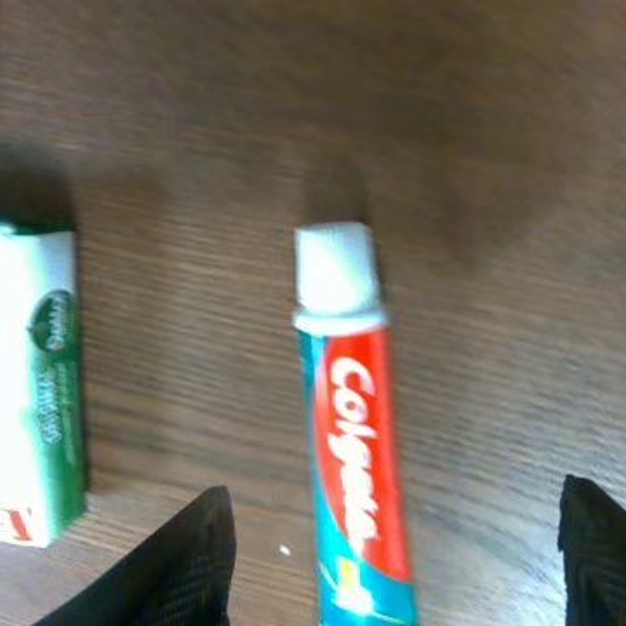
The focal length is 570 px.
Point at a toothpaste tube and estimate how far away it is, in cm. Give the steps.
Location: (367, 597)
Edges: (310, 428), (393, 421)
Apparent span = sqrt((393 - 310)^2 + (428 - 421)^2) = 83 px
Physical span: about 2.0 cm
Distance from the camera = focal length * physical span / apparent span = 570 * 2.0 / 83 = 13.7 cm
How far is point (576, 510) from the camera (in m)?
0.09
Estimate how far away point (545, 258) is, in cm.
13.8
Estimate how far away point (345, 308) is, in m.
0.13
